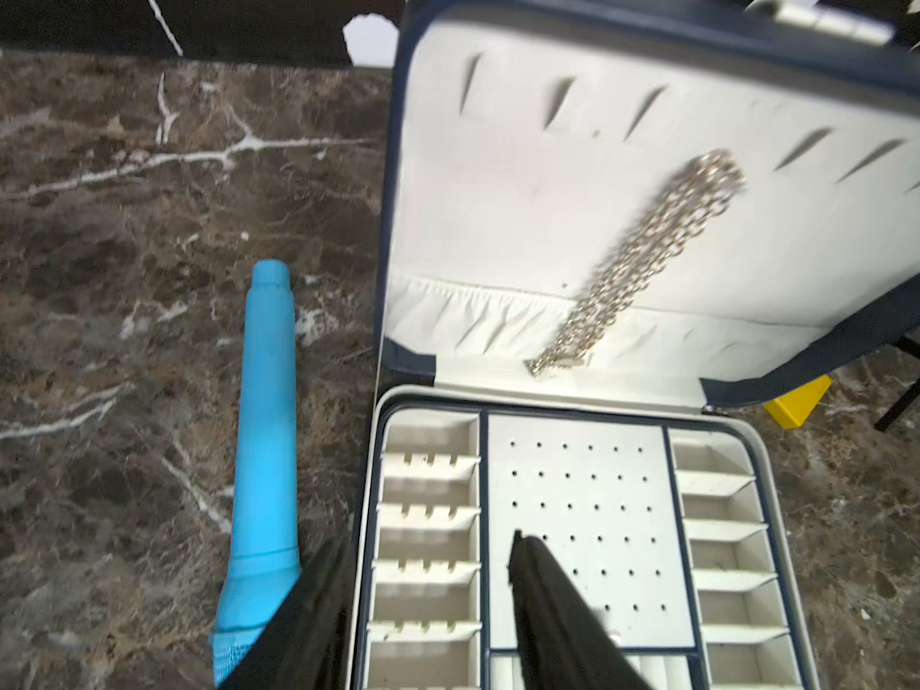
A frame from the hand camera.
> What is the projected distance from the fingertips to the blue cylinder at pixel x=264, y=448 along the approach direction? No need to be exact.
Approx. 11 cm.
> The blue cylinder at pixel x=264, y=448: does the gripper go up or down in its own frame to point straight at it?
Down.
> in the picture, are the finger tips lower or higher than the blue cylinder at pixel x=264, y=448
Lower.
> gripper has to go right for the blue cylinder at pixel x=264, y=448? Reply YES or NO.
NO
